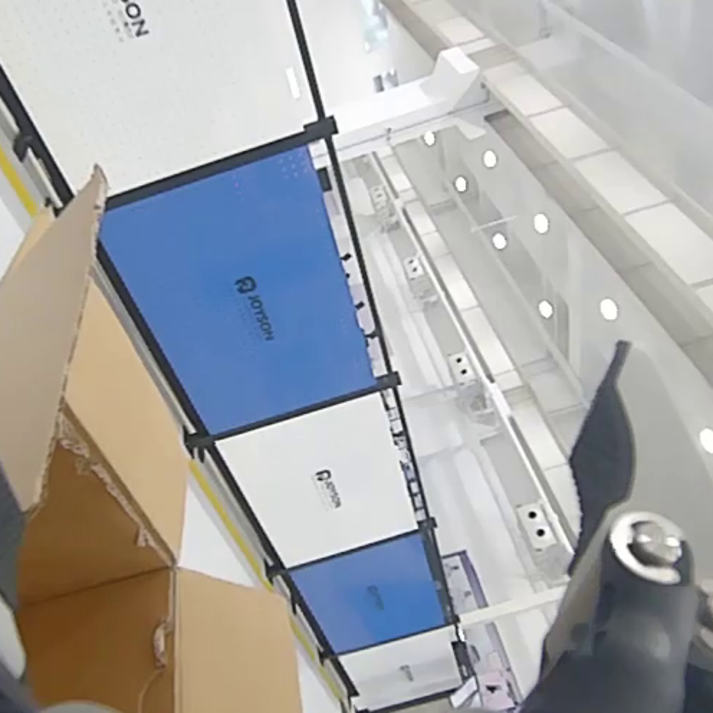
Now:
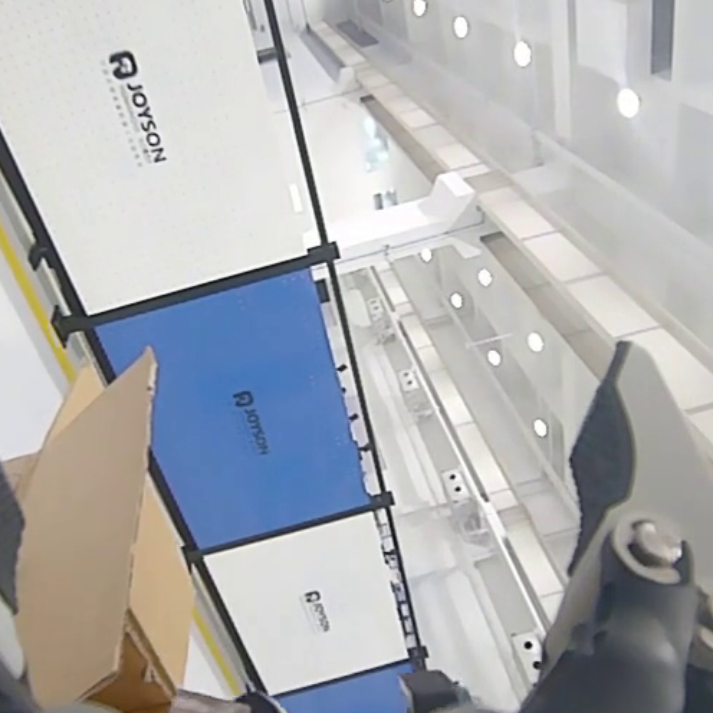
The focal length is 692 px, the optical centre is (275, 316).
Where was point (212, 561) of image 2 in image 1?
[223, 446]
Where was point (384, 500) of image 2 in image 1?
[391, 381]
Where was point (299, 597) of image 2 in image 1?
[311, 476]
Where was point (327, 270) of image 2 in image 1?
[327, 155]
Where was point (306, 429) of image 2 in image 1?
[311, 315]
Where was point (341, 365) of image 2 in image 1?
[345, 254]
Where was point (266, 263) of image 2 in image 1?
[261, 142]
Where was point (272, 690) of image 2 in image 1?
[288, 563]
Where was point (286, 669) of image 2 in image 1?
[301, 543]
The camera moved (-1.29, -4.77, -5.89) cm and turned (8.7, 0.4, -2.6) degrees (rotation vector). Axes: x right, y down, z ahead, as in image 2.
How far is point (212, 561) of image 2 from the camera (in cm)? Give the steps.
Match in image 1: (223, 446)
Lens distortion: small
Without the rotation = (223, 446) rotated by (-8.7, -0.4, 2.6) degrees = (207, 556)
Shift in x = 207 − 212 = -5 px, too small to triangulate
Depth ≈ 364.5 cm
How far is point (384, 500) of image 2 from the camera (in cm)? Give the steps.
Match in image 1: (391, 381)
Lens distortion: small
Without the rotation = (391, 381) rotated by (-8.7, -0.4, 2.6) degrees = (384, 495)
Shift in y = 495 − 500 = -5 px, too small to triangulate
Depth ≈ 352.6 cm
